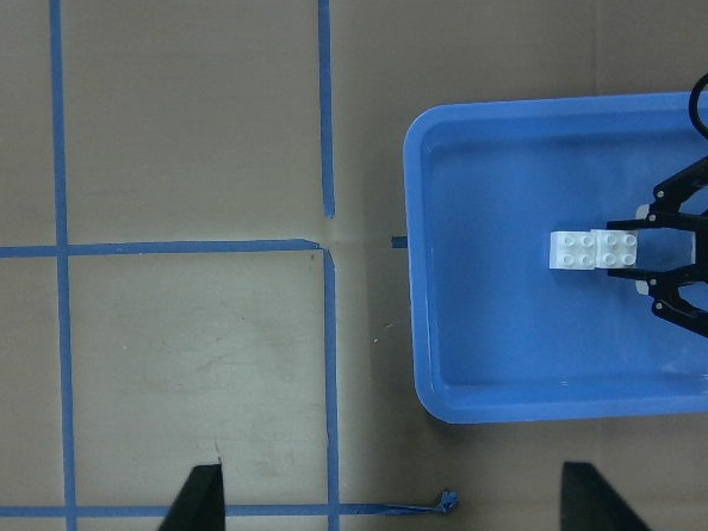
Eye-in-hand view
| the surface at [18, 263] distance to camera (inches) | 19.7 |
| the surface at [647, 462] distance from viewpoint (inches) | 19.3 |
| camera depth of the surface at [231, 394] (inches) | 19.7 |
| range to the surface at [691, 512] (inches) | 19.3 |
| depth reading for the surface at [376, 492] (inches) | 19.6 |
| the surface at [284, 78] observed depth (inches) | 19.4 |
